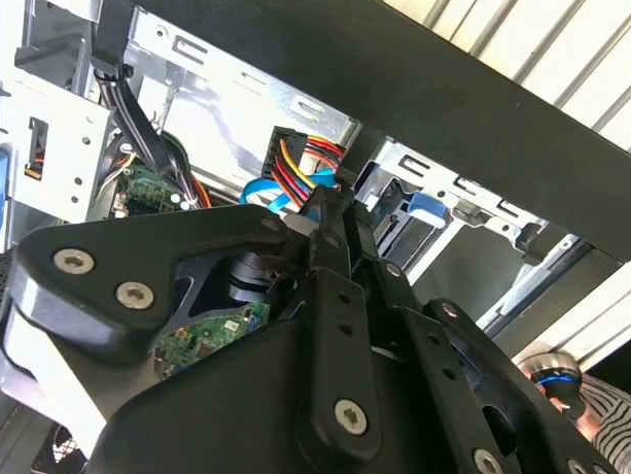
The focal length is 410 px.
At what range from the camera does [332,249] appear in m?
0.12

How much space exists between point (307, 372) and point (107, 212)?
1.145 ft

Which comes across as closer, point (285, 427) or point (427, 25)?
point (285, 427)

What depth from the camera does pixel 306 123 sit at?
0.495 feet

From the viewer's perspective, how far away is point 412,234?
19.7cm

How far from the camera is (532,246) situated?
7.11 inches

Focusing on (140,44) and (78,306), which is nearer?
(78,306)

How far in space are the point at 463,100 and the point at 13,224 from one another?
20.9 cm

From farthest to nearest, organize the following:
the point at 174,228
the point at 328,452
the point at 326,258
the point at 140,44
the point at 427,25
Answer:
1. the point at 427,25
2. the point at 140,44
3. the point at 326,258
4. the point at 174,228
5. the point at 328,452

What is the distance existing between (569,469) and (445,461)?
1.22 inches

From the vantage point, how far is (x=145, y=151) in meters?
0.21

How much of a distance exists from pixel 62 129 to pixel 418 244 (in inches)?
6.45

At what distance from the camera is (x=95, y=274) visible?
0.07m

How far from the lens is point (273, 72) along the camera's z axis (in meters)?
0.14

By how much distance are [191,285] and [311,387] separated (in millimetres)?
43

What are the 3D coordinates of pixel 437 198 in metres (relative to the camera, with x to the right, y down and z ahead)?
(0.054, -0.017, 0.180)

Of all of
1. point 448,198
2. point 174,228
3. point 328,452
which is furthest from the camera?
point 448,198

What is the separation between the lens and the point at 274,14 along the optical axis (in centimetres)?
12.7

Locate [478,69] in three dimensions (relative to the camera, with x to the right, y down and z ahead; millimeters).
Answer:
(54, -56, 135)

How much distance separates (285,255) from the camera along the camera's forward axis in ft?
0.39

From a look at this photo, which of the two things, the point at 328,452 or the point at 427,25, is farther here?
the point at 427,25

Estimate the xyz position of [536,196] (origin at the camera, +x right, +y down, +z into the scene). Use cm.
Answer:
(8.7, -1.6, 16.1)

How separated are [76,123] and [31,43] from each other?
32 mm
